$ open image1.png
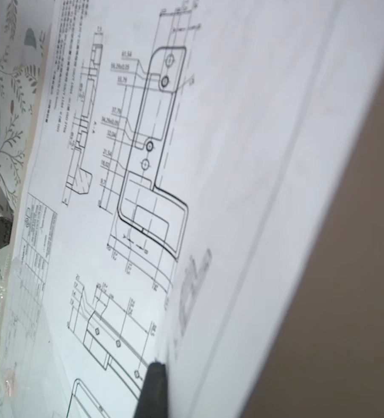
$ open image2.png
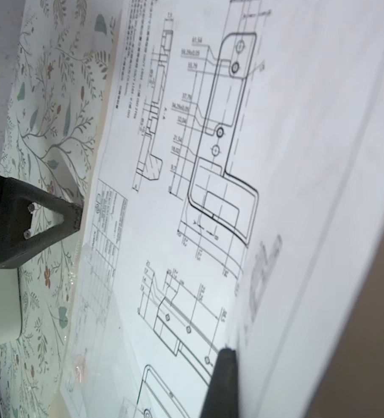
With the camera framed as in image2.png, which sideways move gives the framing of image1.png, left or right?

right

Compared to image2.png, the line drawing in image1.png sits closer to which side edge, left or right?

left

